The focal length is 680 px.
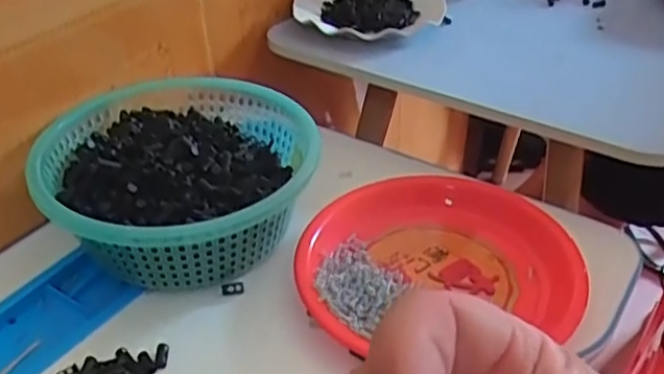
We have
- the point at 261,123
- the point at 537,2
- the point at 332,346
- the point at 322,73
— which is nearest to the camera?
the point at 332,346

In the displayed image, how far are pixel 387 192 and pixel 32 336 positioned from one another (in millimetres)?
346

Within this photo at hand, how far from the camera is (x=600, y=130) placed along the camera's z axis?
1.56m

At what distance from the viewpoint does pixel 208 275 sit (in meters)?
0.57

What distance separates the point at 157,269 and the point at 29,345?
0.454ft

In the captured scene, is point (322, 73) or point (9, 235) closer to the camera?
point (9, 235)

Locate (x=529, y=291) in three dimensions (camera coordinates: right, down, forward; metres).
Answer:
(0.168, 0.089, 0.578)

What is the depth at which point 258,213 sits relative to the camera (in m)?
0.53

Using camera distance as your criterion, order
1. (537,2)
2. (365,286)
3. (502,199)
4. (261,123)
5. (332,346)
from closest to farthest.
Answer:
(332,346)
(365,286)
(502,199)
(261,123)
(537,2)

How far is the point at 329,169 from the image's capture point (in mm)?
724

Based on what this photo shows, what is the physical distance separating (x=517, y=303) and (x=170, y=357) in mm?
288

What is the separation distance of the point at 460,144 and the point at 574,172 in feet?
2.21

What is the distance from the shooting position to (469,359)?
0.17 m

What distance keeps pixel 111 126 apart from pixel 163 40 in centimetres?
12.8

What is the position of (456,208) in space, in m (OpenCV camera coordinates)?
(0.120, 0.021, 0.656)

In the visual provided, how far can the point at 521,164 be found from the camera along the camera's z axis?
92.46 inches

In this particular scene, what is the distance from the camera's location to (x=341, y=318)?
0.53 metres

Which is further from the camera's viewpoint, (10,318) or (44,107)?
(44,107)

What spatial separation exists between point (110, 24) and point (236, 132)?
176 millimetres

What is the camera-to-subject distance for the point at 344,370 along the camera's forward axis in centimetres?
49.5

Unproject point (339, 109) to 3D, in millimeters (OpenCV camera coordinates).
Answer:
(11, -105, 918)

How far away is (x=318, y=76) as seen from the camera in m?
0.86

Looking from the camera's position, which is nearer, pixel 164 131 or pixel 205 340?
pixel 205 340
